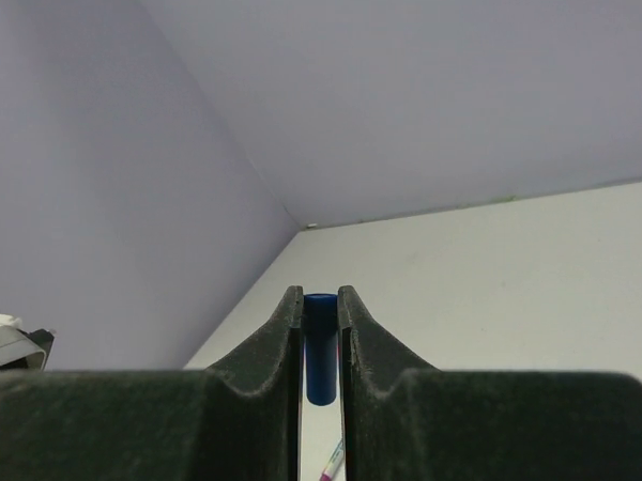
sensor-to-pixel 60,155 distance - 69.7 cm
real distance pixel 415,294 to pixel 332,26 - 41.2 cm
farther object (pixel 184,238 | pixel 248,373) - Pixel 184,238
distance from camera to pixel 415,294 - 57.5 cm
greater camera distance (pixel 332,26, pixel 121,142) - Pixel 121,142
pixel 144,294 depth (from camera) - 77.5 cm
